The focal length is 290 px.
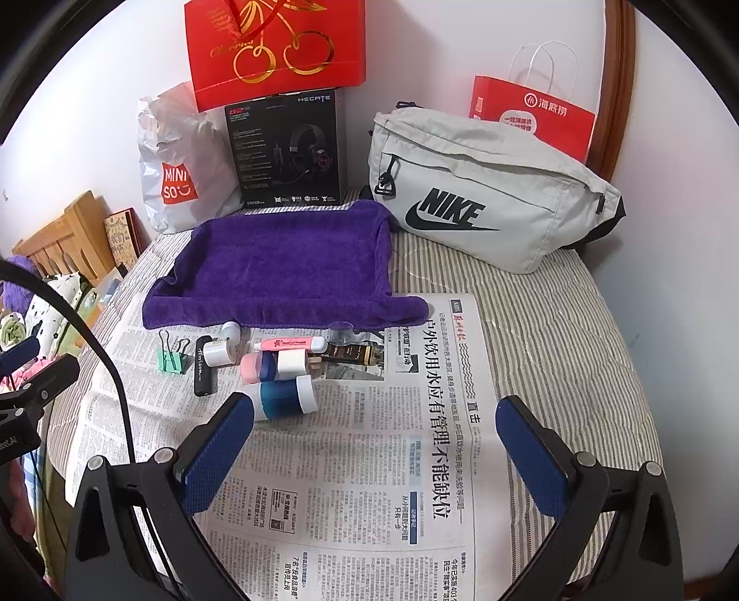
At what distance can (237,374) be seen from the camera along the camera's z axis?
28.5cm

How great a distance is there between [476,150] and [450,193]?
0.260 ft

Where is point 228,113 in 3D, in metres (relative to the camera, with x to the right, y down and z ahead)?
(-0.266, -0.363, 0.368)

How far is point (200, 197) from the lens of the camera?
1.431 ft

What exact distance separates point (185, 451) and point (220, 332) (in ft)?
0.972

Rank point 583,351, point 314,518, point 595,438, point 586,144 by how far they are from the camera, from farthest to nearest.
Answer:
point 586,144 → point 583,351 → point 595,438 → point 314,518

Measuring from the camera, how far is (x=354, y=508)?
0.199 m

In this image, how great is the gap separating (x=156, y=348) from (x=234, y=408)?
32.4 centimetres

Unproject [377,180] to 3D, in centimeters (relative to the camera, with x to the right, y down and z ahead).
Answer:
(0.2, -21.8, 42.7)

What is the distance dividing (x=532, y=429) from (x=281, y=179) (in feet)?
1.815

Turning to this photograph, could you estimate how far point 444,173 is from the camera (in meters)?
0.364

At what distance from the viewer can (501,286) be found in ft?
1.247

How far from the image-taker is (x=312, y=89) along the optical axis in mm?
350

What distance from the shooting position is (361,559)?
16.8cm

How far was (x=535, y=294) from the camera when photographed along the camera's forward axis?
1.212ft

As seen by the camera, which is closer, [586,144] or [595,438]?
[595,438]

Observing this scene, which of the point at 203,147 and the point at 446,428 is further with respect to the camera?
the point at 203,147
